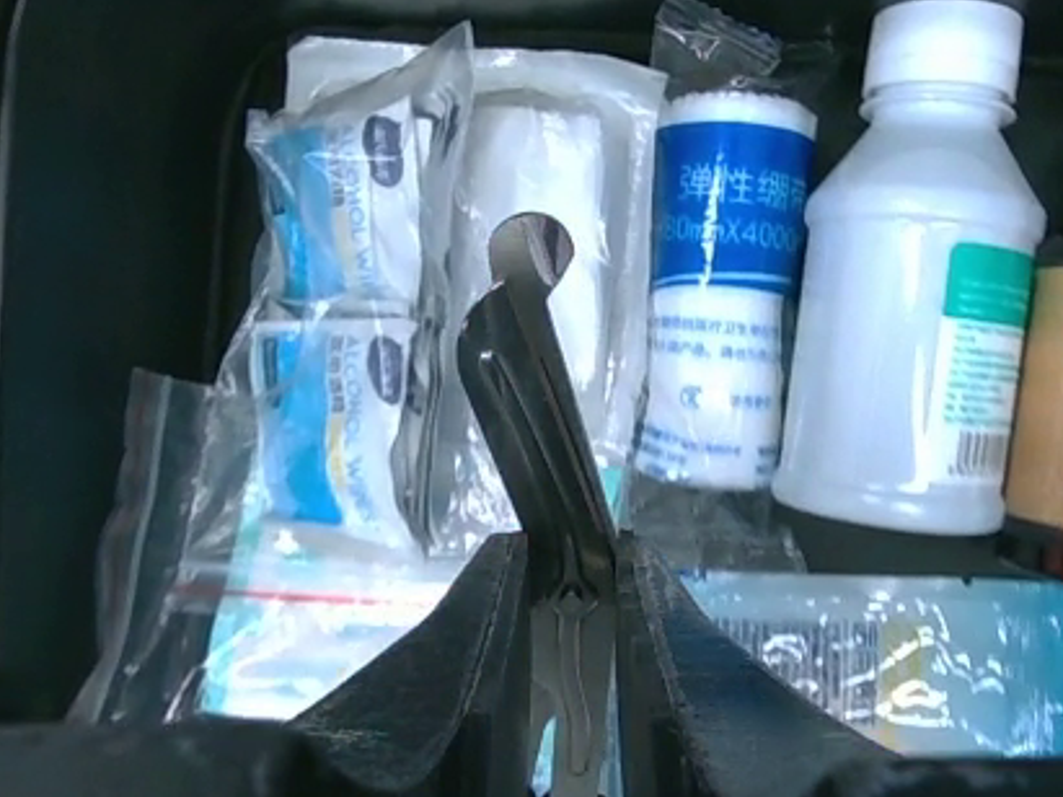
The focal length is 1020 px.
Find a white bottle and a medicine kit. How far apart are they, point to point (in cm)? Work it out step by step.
White bottle: pixel (929, 223), depth: about 18.6 cm
Medicine kit: pixel (922, 159), depth: about 19.0 cm
Gap in the image plane: about 1.3 cm
Depth gap = 19.0 - 18.6 = 0.4 cm
Distance = sqrt(gap in the image plane^2 + depth gap^2) = sqrt(1.3^2 + 0.4^2) = 1.4 cm
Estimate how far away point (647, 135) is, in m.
0.23
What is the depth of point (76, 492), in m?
0.22
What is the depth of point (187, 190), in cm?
24.6
